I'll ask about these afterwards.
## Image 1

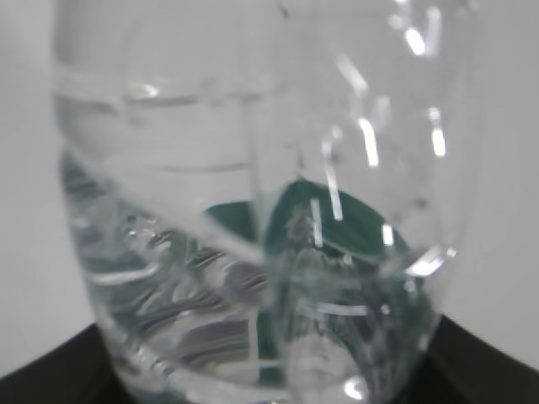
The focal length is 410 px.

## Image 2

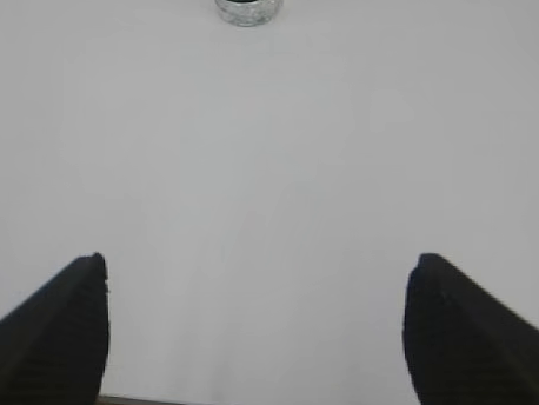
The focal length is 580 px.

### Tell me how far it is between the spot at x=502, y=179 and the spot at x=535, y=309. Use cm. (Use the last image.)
9.0

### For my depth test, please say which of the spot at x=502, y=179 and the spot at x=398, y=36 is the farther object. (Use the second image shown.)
spot at x=398, y=36

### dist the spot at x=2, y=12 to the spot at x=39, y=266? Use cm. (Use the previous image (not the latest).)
16.6

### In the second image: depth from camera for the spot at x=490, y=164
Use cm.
40.1

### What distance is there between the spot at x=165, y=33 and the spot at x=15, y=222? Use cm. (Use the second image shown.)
20.1

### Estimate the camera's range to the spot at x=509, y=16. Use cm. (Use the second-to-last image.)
29.8

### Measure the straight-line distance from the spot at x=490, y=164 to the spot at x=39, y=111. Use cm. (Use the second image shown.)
33.3

